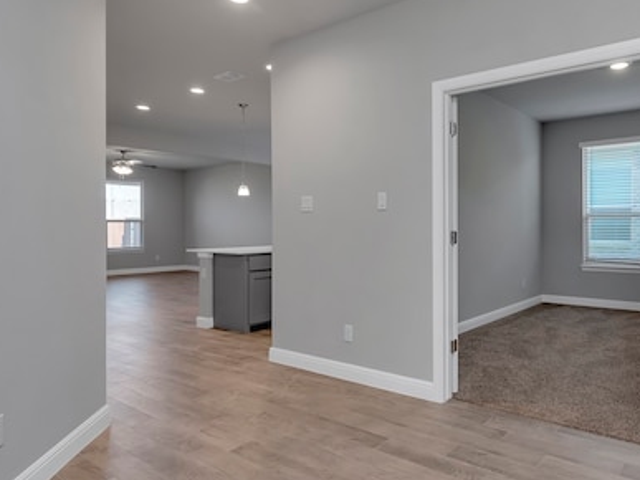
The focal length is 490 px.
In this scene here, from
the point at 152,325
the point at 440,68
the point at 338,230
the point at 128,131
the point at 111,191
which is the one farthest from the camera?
the point at 111,191

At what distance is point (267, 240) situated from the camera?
12016 mm

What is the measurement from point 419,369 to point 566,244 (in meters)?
4.44

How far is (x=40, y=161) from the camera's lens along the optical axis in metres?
2.36

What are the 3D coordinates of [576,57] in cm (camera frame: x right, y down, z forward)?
(136, -97, 244)

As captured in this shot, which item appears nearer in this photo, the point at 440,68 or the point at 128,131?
the point at 440,68

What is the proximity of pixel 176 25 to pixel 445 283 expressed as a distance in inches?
111

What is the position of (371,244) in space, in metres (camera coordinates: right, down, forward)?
(0.38, 0.03, 3.45)

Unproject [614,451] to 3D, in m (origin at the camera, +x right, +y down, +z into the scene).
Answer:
(1.49, 1.07, 2.26)

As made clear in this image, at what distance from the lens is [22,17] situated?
7.30 feet

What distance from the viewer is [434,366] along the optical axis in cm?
309

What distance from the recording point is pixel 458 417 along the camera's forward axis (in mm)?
2793

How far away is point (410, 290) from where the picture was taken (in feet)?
10.5

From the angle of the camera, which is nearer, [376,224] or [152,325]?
[376,224]

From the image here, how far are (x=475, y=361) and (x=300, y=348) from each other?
1454 mm

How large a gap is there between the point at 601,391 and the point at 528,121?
4.26 m

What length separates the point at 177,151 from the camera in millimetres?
9143

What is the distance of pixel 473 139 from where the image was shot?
207 inches

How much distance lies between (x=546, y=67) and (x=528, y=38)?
8.4 inches

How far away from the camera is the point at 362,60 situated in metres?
3.52

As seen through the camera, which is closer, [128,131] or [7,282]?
[7,282]

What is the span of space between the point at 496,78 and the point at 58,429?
9.62 ft

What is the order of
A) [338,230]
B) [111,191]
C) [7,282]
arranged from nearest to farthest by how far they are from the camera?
1. [7,282]
2. [338,230]
3. [111,191]
